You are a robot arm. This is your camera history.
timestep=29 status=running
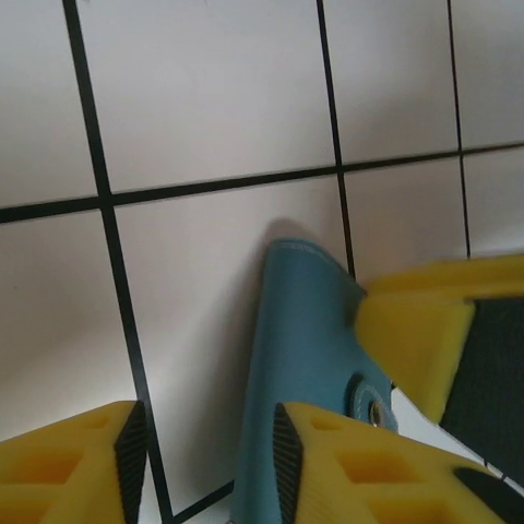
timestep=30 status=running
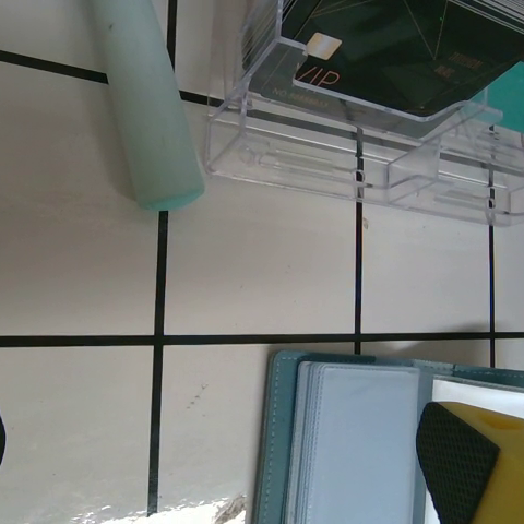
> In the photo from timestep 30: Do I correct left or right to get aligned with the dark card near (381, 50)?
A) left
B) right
B
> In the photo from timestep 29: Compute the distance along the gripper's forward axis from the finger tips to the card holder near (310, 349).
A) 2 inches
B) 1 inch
A
